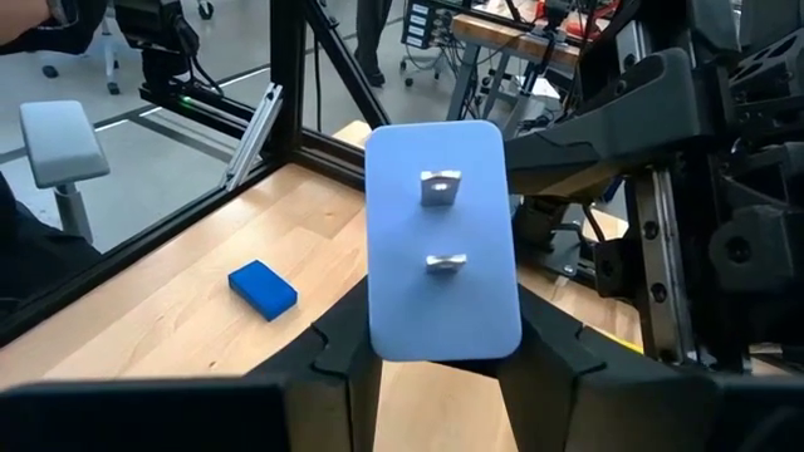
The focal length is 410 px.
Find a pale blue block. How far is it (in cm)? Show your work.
Position in the image: (442, 318)
Edge pixels: (435, 124), (447, 359)
Size in pixels = sqrt((447 - 435)^2 + (359 - 124)^2) = 235 px
Actual size: about 4.7 cm
Depth = focal length * actual size / size in pixels = 410 * 4.7 / 235 = 8.2 cm
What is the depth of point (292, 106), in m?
0.543
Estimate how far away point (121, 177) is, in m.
1.759
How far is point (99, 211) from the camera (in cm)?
158.4
